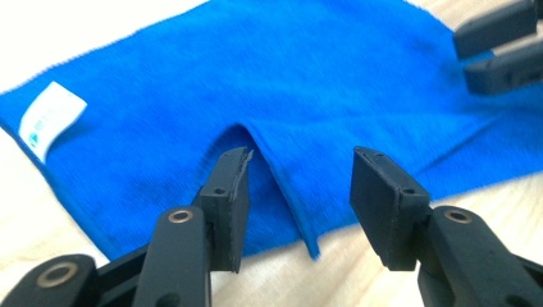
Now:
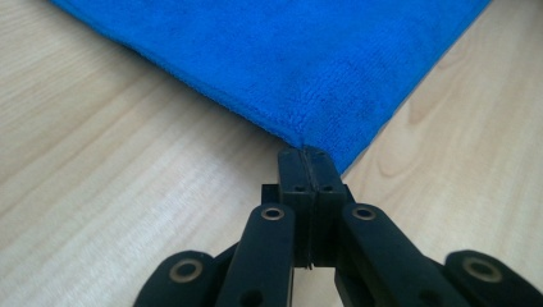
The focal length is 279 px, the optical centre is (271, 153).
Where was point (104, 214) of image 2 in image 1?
out of view
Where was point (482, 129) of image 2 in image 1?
out of view
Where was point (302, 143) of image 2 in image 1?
moved
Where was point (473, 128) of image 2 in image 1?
out of view
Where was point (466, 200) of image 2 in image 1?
out of view
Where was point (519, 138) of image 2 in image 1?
out of view
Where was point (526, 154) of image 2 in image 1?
out of view
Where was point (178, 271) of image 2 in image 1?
on the gripper
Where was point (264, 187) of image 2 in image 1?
on the gripper
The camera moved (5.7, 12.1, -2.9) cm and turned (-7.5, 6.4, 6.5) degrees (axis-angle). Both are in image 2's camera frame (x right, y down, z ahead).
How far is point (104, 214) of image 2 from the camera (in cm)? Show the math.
In image 1: out of view, so can't triangulate
Estimated depth ~ 11.9 cm
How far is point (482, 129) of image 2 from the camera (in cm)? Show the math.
In image 1: out of view, so can't triangulate
Estimated depth ~ 18.0 cm
